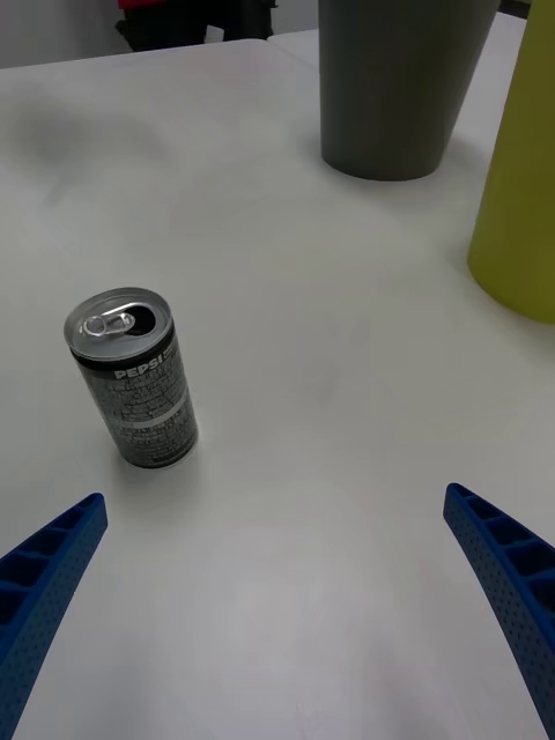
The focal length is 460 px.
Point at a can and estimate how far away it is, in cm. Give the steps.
Pixel: (133, 380)
Edge pixels: (92, 397), (180, 359)
Apparent size = sqrt((180 - 92)^2 + (397 - 359)^2) = 96 px
Actual size ≈ 4.9 cm
Depth = focal length * actual size / apparent size = 460 * 4.9 / 96 = 23.5 cm
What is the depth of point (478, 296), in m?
0.40
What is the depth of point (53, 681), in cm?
20.4
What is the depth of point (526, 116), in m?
0.31
